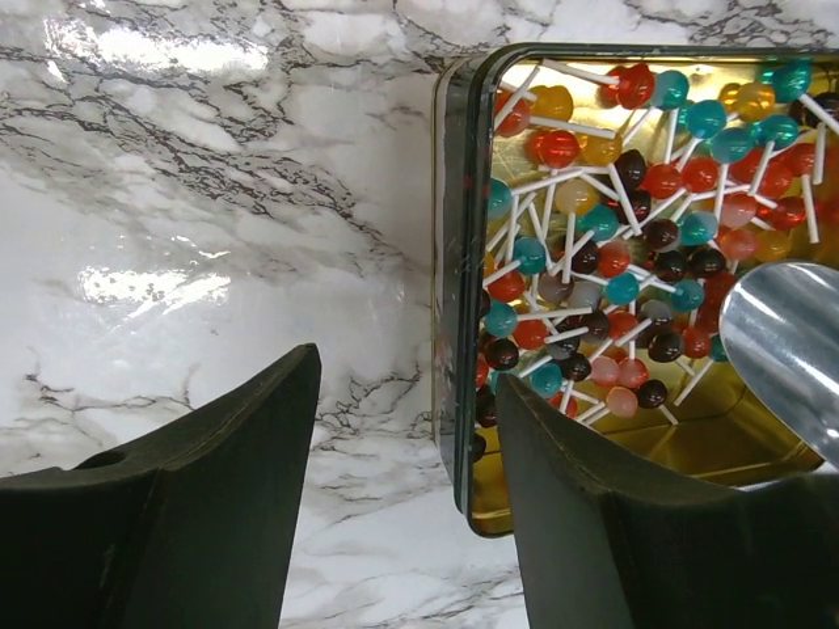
Input: Is the silver metal scoop inside 31 centimetres of the manipulator's finger tips? Write 1 for yes and 0 for no.
Output: 1
Input: Which of these is nearer to the robot's fingertips: the square gold tin seen at (726, 439) or the lollipop tin seen at (612, 182)?
Output: Closer one's the lollipop tin.
